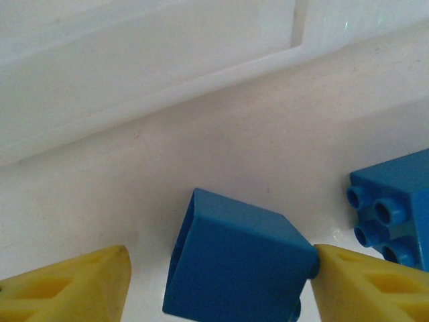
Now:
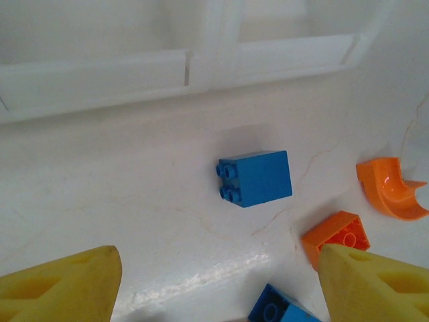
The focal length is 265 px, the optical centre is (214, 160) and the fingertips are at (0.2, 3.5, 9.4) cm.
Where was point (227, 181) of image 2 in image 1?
[369, 214]
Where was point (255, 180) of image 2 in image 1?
out of view
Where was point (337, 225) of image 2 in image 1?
out of view
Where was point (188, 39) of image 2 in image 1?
out of view
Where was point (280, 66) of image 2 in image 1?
out of view
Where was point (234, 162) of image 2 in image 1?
[402, 191]
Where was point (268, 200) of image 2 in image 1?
out of view
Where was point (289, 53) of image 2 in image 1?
out of view
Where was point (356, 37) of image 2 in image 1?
out of view
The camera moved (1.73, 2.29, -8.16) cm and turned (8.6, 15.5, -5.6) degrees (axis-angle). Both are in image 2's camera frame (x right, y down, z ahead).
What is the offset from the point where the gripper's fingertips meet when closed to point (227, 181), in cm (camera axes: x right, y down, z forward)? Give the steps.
In image 1: (369, 214)
Lens distortion: small
Without the rotation = (369, 214) rotated by (-8.6, -15.5, 5.6) degrees = (281, 260)
Parallax in y = 260 - 181 = 79 px
Pixels from centre = 260 - 160 = 100 px
Depth = (focal length * move down - pixels from centre * move ahead) / parallax = (265 * 2.29 - 100 * (-8.16)) / 79 = (606.85 - (-816)) / 79 = 1422.85 / 79 = 18.0 cm
Right of the camera = (x - centre x) * depth / focal length = (227 - 214) * 18.0 / 265 = 0.9 cm
Down from the camera = (y - centre y) * depth / focal length = (181 - 160) * 18.0 / 265 = 1.4 cm
Offset = (right, down, depth) - fingertips = (0.9, 1.4, 18.0) - (0.2, 3.5, 9.4) = (0.7, -2.1, 8.6) cm
Between the fingers? no
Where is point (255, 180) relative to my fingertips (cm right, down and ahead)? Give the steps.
In image 1: out of view, so can't triangulate
Depth ~ 17.2 cm
Right of the camera = (x - centre x) * depth / focal length = (255 - 214) * 17.2 / 265 = 2.7 cm
Down from the camera = (y - centre y) * depth / focal length = (180 - 160) * 17.2 / 265 = 1.3 cm
Offset = (right, down, depth) - fingertips = (2.7, 1.3, 17.2) - (0.2, 3.5, 9.4) = (2.5, -2.2, 7.8) cm
Between the fingers? no
